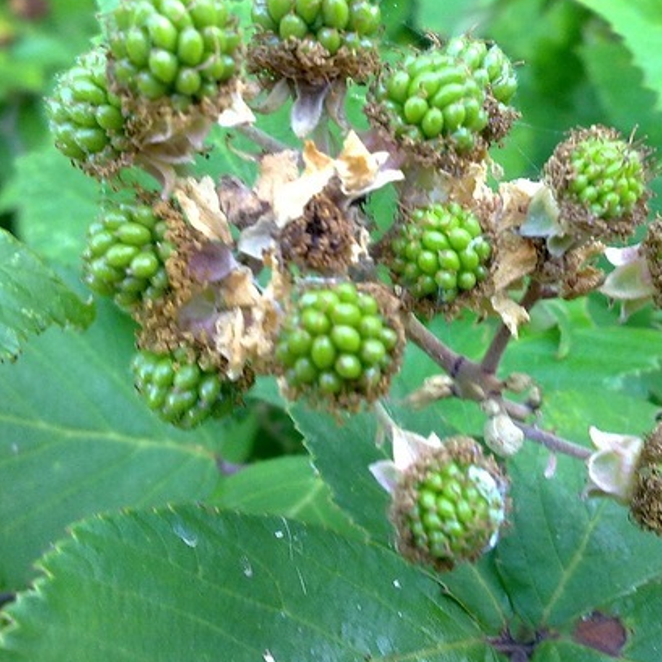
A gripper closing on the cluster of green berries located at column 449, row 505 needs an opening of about 0.012 m.
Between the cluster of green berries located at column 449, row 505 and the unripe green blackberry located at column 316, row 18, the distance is 0.046 m.
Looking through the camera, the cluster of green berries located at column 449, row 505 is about 0.111 m away.
